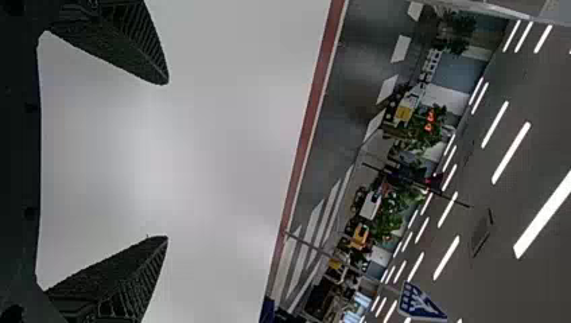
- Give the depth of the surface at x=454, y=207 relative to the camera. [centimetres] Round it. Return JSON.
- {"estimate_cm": 712}
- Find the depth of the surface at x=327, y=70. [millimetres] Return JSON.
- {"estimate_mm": 2970}
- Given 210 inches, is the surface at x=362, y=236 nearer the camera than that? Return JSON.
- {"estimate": false}
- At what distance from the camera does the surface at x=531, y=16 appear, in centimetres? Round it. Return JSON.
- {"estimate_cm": 116}
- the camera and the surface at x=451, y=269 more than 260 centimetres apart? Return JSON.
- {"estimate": true}
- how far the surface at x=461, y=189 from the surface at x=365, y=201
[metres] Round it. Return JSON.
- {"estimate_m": 2.35}
